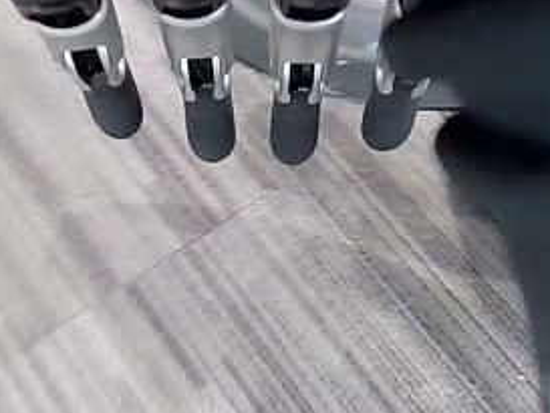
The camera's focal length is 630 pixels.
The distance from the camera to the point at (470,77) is 6.6 cm.
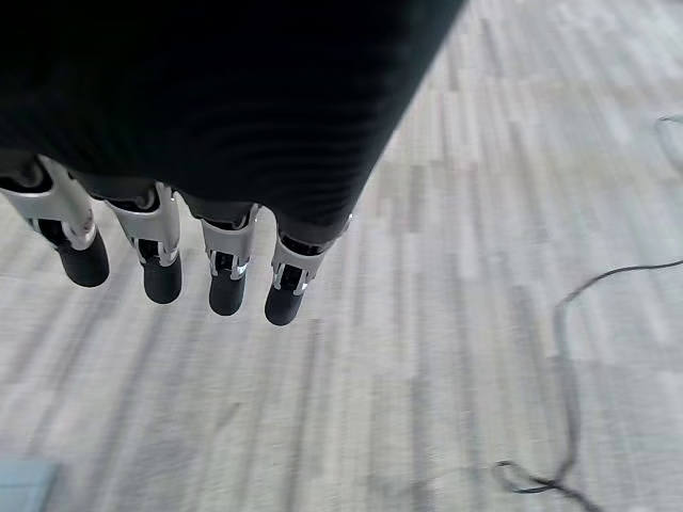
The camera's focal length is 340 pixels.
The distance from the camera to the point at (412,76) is 4.4 cm.
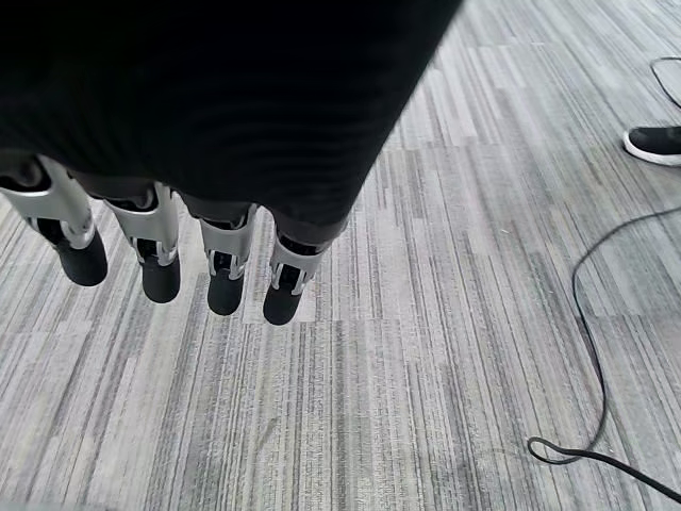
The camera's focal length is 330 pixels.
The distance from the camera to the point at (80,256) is 11.6 cm.
